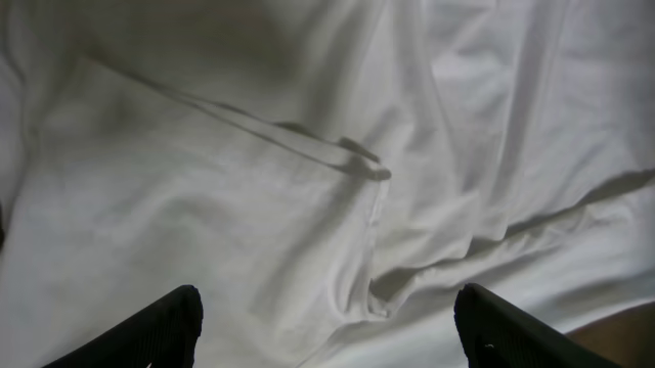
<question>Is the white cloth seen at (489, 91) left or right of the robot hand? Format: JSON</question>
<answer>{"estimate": "right"}</answer>
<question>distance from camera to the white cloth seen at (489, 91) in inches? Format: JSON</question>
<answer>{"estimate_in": 9.1}</answer>
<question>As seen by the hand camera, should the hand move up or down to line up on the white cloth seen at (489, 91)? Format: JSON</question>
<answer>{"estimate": "up"}</answer>
